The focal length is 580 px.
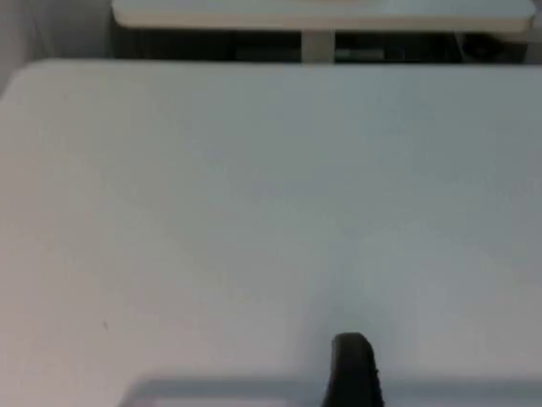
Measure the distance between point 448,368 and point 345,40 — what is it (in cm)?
61.3

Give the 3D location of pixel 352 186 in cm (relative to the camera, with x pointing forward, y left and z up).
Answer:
(53.0, -7.5, 1.6)

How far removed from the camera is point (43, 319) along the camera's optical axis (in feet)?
1.46

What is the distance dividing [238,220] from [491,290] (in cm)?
21.2

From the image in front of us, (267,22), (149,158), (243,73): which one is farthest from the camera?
(267,22)

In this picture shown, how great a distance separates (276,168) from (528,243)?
0.748ft

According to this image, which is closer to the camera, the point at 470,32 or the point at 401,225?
the point at 401,225

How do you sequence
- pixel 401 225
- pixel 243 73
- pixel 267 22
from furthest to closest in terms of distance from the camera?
pixel 267 22, pixel 243 73, pixel 401 225

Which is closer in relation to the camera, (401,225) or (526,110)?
(401,225)

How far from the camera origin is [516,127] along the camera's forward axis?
584mm

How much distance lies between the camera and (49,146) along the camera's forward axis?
1.949 ft

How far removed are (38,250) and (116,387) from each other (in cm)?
15.4

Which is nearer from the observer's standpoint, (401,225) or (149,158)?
(401,225)

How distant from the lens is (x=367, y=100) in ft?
2.05

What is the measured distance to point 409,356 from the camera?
0.40m

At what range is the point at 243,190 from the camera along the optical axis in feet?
1.75

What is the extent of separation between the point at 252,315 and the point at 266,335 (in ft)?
0.07

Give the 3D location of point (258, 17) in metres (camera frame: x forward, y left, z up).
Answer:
(0.834, 0.017, 0.263)

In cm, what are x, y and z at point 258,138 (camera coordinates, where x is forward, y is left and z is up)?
(58.6, 1.2, 6.5)

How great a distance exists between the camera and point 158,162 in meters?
0.57

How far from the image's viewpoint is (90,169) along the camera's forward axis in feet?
1.85

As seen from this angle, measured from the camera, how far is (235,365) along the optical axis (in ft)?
1.33

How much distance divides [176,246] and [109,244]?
0.06 meters
